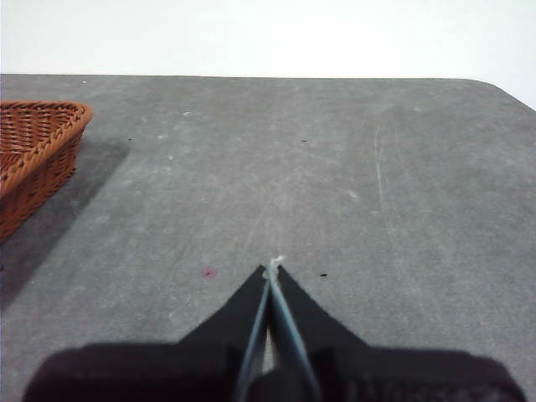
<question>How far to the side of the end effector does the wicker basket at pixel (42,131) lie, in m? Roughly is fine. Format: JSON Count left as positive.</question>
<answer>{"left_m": 0.25}</answer>
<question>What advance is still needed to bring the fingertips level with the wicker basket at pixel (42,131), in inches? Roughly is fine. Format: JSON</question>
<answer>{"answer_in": 12}</answer>
